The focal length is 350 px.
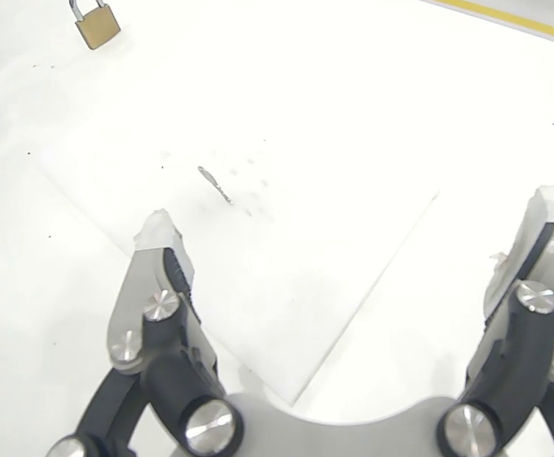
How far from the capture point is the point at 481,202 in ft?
0.839

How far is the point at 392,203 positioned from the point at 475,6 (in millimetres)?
2126

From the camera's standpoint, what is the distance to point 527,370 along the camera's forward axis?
2.60 inches

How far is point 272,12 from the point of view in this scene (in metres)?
0.421

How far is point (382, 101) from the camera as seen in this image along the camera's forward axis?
1.055ft

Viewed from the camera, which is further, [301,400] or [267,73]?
[267,73]

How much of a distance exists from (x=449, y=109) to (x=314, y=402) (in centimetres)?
27.7

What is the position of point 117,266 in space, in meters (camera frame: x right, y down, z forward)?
(-0.108, 0.025, 0.267)

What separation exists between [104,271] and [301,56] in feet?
0.927

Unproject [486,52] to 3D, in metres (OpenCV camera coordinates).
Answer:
(0.241, -0.201, 0.347)

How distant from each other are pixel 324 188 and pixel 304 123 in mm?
77

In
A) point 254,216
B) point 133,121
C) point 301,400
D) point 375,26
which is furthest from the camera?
point 375,26

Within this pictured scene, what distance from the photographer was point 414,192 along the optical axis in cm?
26.7

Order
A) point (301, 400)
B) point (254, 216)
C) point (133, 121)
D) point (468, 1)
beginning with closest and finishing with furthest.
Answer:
point (301, 400) → point (254, 216) → point (133, 121) → point (468, 1)

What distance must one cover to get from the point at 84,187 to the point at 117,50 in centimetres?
19.8

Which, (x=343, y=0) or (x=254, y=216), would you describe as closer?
(x=254, y=216)

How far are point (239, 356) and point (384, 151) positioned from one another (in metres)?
0.196

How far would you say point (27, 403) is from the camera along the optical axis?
0.756 ft

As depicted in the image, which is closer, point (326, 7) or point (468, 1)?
point (326, 7)

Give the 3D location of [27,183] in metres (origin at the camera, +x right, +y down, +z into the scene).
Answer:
(-0.206, -0.039, 0.317)

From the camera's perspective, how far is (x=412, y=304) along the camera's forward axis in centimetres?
22.7

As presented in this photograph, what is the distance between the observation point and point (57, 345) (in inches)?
9.66

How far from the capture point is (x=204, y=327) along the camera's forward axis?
0.778ft
